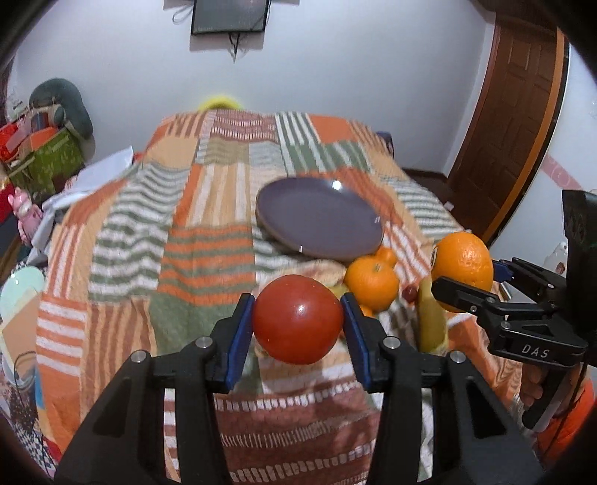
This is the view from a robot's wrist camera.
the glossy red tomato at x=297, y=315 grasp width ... 4 centimeters
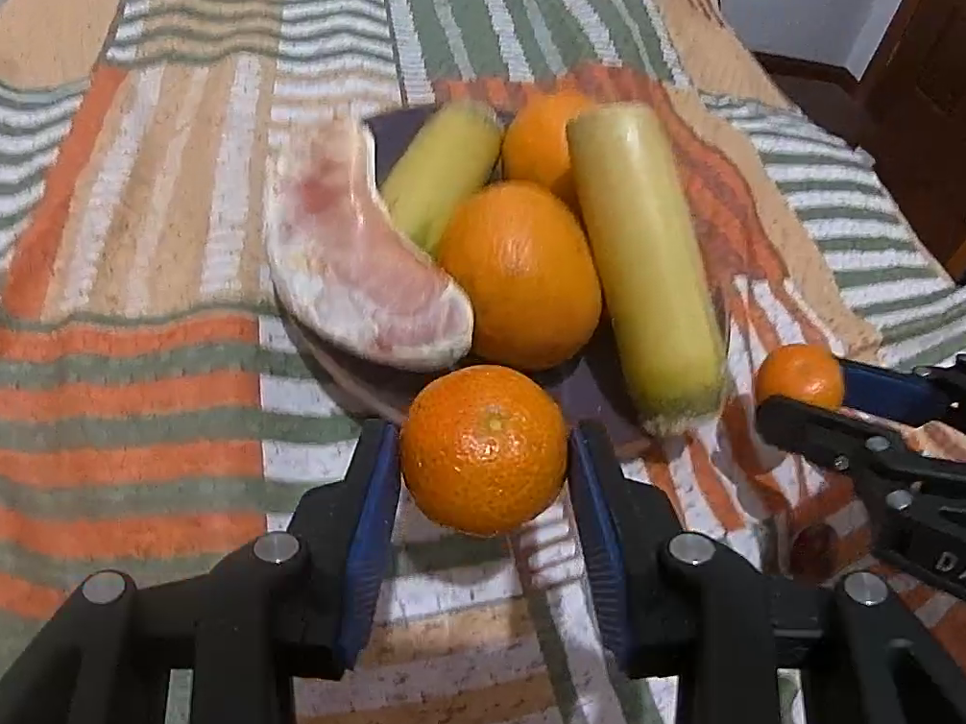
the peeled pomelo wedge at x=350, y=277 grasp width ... 4 centimeters
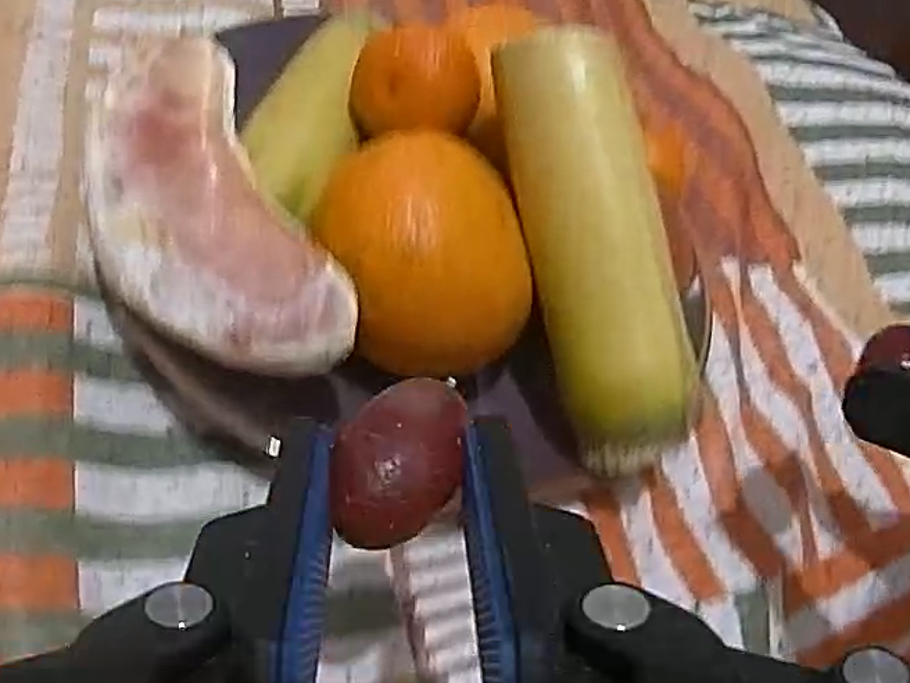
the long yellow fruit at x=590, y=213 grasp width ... 3 centimeters
